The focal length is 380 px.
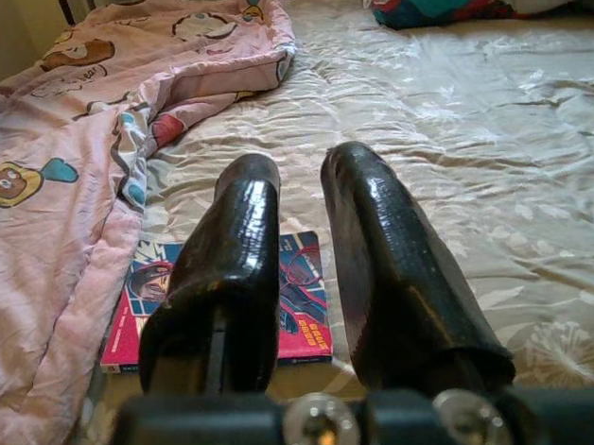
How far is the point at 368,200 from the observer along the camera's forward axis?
7.6cm

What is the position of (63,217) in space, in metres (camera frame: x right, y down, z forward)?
(-0.268, -0.005, 0.428)

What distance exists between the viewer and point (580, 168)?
57.2 cm

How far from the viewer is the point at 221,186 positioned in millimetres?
85

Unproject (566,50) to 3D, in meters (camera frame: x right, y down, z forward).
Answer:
(0.662, -0.424, 0.930)

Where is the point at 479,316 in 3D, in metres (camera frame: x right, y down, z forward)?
(0.036, 0.019, 0.076)

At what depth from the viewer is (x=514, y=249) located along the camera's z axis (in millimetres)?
447

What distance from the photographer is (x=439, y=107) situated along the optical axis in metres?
0.735

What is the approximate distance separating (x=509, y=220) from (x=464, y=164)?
0.133 m

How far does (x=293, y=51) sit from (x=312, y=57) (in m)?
0.113

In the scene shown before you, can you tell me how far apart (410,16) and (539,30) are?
351mm

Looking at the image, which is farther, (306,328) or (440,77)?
(440,77)

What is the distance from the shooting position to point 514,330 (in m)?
0.372

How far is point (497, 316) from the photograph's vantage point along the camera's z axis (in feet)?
1.251

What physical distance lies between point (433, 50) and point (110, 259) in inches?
36.05

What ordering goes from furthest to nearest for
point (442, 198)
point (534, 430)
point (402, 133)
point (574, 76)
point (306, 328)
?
point (574, 76), point (402, 133), point (442, 198), point (306, 328), point (534, 430)

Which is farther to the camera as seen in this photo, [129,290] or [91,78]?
[91,78]

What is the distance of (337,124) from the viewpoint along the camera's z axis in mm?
689

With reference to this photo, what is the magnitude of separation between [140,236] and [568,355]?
1.546 ft

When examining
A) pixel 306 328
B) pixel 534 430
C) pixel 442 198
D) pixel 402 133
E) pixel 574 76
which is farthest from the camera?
pixel 574 76

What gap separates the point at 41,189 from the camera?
45.1 centimetres

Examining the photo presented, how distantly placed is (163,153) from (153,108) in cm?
7.7

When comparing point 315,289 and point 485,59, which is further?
point 485,59
